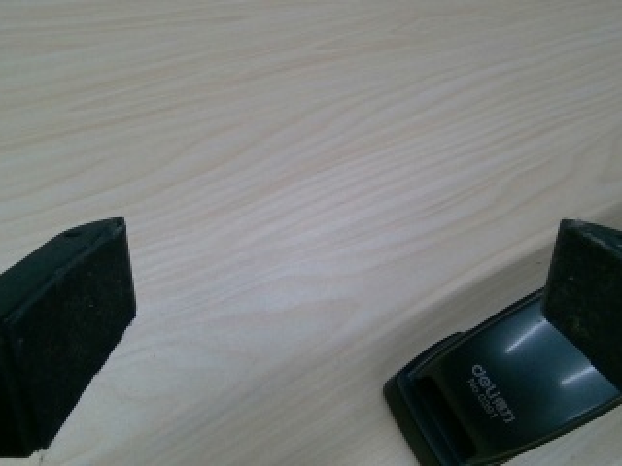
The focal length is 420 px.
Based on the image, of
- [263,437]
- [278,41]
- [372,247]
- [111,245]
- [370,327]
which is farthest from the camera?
[278,41]

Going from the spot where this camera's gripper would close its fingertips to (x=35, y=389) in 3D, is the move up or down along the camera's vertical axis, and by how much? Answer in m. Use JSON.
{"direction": "down", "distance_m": 0.021}

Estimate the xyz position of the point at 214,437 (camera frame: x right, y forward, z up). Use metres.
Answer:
(-0.039, 0.171, -0.084)

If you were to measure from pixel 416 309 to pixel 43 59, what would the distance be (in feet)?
0.94

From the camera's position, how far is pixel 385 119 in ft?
0.95

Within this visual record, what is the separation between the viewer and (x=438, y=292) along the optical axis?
0.22 meters

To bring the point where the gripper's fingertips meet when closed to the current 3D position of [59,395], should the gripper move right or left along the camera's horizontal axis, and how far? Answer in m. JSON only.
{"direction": "left", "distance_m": 0.050}

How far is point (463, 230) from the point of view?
0.25 m

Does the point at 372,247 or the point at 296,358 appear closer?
the point at 296,358

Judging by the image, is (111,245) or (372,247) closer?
(111,245)

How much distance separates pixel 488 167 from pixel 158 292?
0.709 feet

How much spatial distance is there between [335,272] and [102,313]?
150 millimetres

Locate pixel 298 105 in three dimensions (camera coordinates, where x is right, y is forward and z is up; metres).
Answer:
(-0.008, 0.285, 0.086)

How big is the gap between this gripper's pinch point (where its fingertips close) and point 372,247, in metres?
0.12

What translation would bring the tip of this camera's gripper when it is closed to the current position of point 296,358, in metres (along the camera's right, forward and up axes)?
(-0.016, 0.082, -0.055)

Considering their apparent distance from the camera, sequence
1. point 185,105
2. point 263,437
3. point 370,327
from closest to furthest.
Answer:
1. point 263,437
2. point 370,327
3. point 185,105

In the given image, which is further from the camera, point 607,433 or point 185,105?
point 185,105

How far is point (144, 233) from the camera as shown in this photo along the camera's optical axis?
0.713ft

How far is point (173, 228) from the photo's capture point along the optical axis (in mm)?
221

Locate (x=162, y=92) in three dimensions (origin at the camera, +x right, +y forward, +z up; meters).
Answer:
(-0.097, 0.275, 0.092)

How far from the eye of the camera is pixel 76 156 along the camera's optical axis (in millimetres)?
238

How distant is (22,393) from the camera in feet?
0.19

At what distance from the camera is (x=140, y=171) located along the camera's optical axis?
23.8cm

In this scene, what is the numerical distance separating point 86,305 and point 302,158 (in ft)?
0.65

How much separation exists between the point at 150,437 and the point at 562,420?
156 millimetres

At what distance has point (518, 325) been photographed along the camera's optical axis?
6.56 inches
